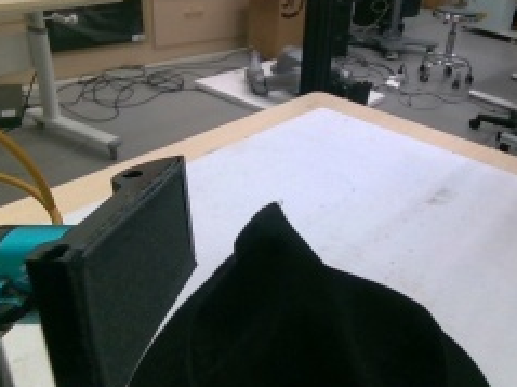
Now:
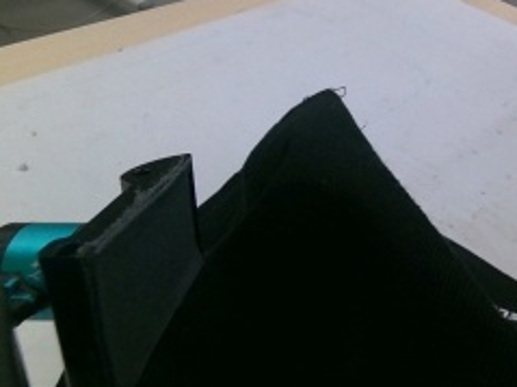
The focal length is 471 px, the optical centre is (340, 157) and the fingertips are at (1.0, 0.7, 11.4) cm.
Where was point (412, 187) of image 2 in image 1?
[342, 263]
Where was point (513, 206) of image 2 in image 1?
[414, 269]
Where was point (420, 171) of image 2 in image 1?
[348, 252]
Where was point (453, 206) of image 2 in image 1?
[371, 273]
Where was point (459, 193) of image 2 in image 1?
[375, 264]
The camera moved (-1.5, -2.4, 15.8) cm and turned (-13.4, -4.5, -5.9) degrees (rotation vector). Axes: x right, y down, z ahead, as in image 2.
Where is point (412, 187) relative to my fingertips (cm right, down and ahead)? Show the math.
Match in image 1: (342, 263)
Lens distortion: small
Corrected for the turn = (342, 263) rotated by (13.4, 4.5, 5.9) degrees = (374, 153)
Disparity in x = 374 − 412 = -38 px
Pixels from centre = 374 − 340 = 34 px
Depth = (focal length × move right − pixels from centre × move ahead) ÷ disparity = (471 × (-1.5) − 34 × 15.8) ÷ (-38) = (-706.5 − 537.2) ÷ (-38) = -1243.7 ÷ (-38) = 32.7 cm
Right of the camera = (x − centre x) × depth ÷ focal length = (412 − 340) × 32.7 ÷ 471 = 5.0 cm
Down from the camera = (y − centre y) × depth ÷ focal length = (187 − 157) × 32.7 ÷ 471 = 2.1 cm
From the fingertips = (right, down, depth) − fingertips = (5.0, 2.1, 32.7) − (1.0, 0.7, 11.4) = (4.0, 1.4, 21.3) cm
Is that point where the fingertips would close? no
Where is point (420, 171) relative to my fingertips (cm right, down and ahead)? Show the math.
Match in image 1: (348, 252)
Lens distortion: small
Corrected for the turn = (348, 252) rotated by (13.4, 4.5, 5.9) degrees = (381, 143)
Disparity in x = 381 − 420 = -39 px
Pixels from centre = 381 − 340 = 41 px
Depth = (focal length × move right − pixels from centre × move ahead) ÷ disparity = (471 × (-1.5) − 41 × 15.8) ÷ (-39) = (-706.5 − 647.8) ÷ (-39) = -1354.3 ÷ (-39) = 34.7 cm
Right of the camera = (x − centre x) × depth ÷ focal length = (420 − 340) × 34.7 ÷ 471 = 5.9 cm
Down from the camera = (y − centre y) × depth ÷ focal length = (171 − 157) × 34.7 ÷ 471 = 1.0 cm
From the fingertips = (right, down, depth) − fingertips = (5.9, 1.0, 34.7) − (1.0, 0.7, 11.4) = (4.9, 0.3, 23.3) cm
Is that point where the fingertips would close? no
